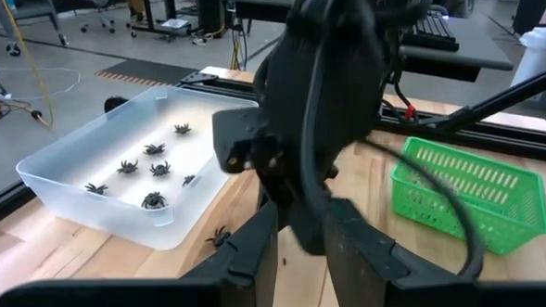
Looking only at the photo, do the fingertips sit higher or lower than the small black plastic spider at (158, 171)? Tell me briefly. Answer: In the photo, the fingertips appear lower than the small black plastic spider at (158, 171).
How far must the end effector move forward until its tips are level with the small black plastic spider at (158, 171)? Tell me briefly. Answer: The small black plastic spider at (158, 171): 28.1 cm.
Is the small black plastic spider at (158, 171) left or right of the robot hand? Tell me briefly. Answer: Confirmed: left.
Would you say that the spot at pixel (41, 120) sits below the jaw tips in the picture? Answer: No.
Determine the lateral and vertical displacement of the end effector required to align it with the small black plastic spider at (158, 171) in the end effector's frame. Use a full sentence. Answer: It's 16.7 cm left and 9.0 cm down in the gripper's frame.
